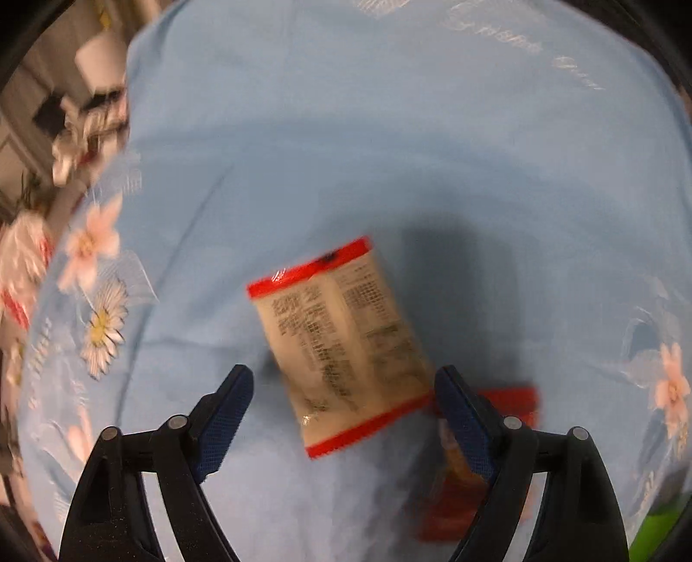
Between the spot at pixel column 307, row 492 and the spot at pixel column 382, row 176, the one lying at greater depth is the spot at pixel column 382, row 176.
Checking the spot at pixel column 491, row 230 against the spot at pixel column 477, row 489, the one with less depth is the spot at pixel column 477, row 489.
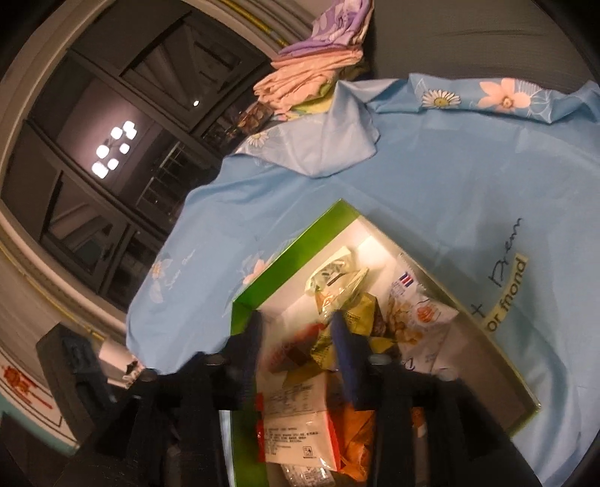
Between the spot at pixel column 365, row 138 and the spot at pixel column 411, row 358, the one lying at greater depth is the spot at pixel column 365, row 138.
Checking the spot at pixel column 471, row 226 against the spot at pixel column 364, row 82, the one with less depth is the spot at pixel column 471, row 226.
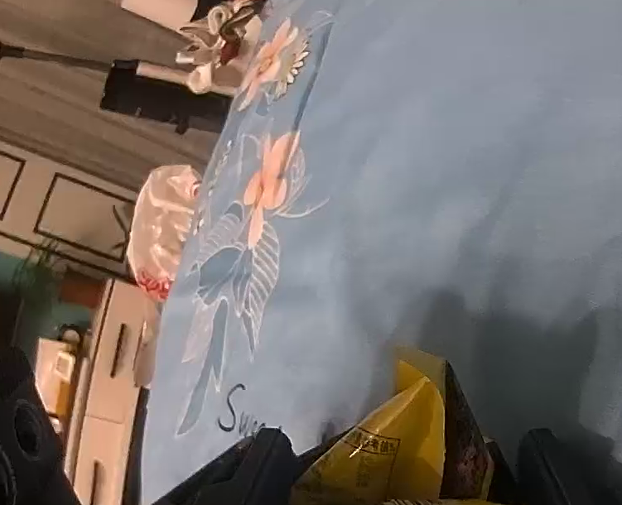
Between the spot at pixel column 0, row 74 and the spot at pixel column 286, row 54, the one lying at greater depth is the spot at pixel column 0, row 74.
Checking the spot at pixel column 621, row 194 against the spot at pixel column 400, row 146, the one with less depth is the spot at pixel column 621, row 194.
